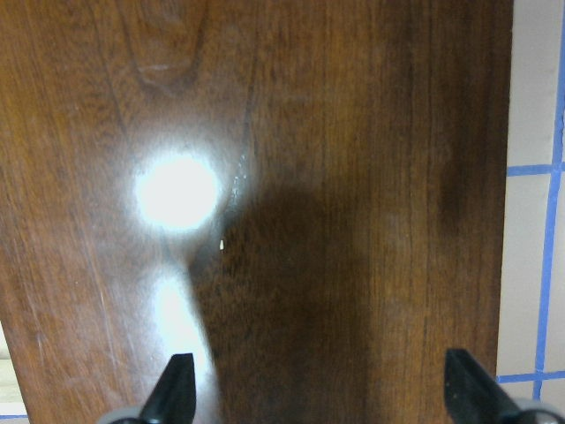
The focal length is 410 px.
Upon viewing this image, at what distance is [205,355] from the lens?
21.1 centimetres

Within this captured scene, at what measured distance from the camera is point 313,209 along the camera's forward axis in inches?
7.54

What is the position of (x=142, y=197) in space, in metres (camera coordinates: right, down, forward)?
(-0.068, -0.006, 0.190)

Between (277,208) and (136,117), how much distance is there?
74 millimetres

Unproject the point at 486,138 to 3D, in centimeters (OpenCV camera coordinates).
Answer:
(8.8, -3.2, 18.4)

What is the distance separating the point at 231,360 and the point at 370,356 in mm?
71

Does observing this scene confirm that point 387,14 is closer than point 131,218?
Yes

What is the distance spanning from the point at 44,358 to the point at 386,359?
175 millimetres

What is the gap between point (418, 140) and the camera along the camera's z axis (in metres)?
0.184

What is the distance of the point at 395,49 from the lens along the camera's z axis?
0.175 m

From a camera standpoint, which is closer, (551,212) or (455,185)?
(455,185)

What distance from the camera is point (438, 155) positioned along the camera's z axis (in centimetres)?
18.6

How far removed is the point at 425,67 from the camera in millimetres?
177

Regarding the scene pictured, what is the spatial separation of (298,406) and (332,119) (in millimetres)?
149

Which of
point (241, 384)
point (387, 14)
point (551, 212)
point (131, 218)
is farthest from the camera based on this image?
point (551, 212)

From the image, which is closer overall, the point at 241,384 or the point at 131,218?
the point at 131,218

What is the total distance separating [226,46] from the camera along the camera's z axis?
0.570 ft

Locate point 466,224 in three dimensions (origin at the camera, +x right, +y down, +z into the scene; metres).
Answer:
(0.083, 0.006, 0.194)

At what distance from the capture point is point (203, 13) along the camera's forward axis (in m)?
0.171

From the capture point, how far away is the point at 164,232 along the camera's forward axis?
0.194 meters

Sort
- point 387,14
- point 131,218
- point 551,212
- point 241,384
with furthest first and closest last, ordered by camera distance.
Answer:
point 551,212, point 241,384, point 131,218, point 387,14

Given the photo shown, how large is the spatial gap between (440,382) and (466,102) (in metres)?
0.141

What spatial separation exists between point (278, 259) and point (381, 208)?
0.054m
